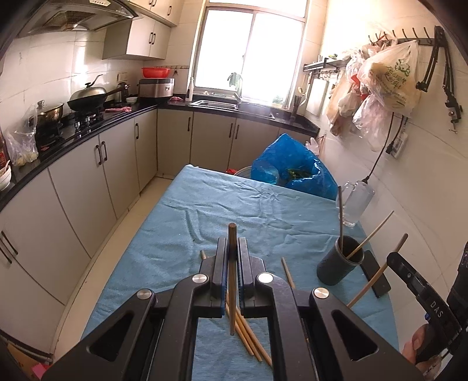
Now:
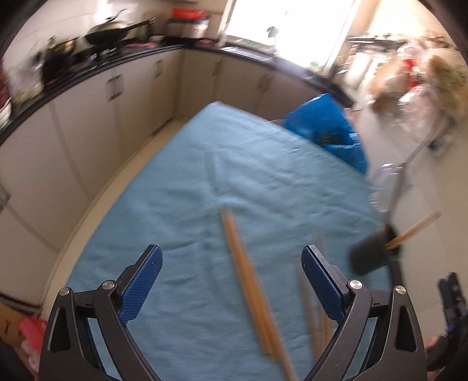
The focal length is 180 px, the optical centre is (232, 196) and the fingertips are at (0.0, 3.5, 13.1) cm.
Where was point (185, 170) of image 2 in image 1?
[170, 228]
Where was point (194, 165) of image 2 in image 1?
[177, 223]
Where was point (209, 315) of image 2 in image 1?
[200, 329]
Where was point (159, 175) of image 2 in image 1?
[152, 234]
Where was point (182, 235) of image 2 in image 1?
[174, 275]
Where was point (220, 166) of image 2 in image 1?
[197, 221]
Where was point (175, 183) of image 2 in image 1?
[164, 238]
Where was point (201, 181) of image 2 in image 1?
[183, 235]
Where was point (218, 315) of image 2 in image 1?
[207, 328]
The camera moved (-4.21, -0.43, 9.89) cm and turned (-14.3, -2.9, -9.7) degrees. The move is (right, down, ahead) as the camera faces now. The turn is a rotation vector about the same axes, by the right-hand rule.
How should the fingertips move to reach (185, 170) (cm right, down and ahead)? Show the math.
Match in image 1: (170, 228)
Lens distortion: small
Without the rotation = (170, 228) rotated by (14.3, 2.9, 9.7) degrees = (180, 173)
Disparity in x = 180 − 185 = -5 px, too small to triangulate
Depth ≈ 32.0 cm
Right of the camera ≈ -8.6 cm
Down from the camera ≈ -4.7 cm
From the fingertips = (right, down, depth) − fingertips = (-8.6, -4.7, 32.0) − (0.0, 3.5, 13.1) = (-8.6, -8.2, 18.9) cm
Between the fingers? no
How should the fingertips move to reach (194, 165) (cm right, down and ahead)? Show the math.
Match in image 1: (177, 223)
Lens distortion: small
Without the rotation = (177, 223) rotated by (14.3, 2.9, 9.7) degrees = (187, 169)
Disparity in x = 187 − 194 = -7 px, too small to triangulate
Depth ≈ 33.3 cm
Right of the camera = (x − centre x) × depth ÷ focal length = (194 − 232) × 33.3 ÷ 180 = -7.0 cm
Down from the camera = (y − centre y) × depth ÷ focal length = (165 − 196) × 33.3 ÷ 180 = -5.7 cm
From the fingertips = (right, down, depth) − fingertips = (-7.0, -5.7, 33.3) − (0.0, 3.5, 13.1) = (-7.0, -9.2, 20.2) cm
Between the fingers? no
